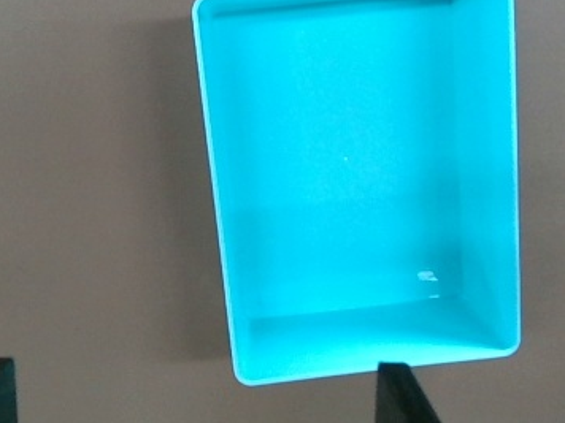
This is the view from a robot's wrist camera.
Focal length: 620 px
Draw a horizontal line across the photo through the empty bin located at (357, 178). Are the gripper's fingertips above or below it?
below

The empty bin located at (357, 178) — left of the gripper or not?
no

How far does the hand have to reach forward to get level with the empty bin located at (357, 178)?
about 42.2 centimeters

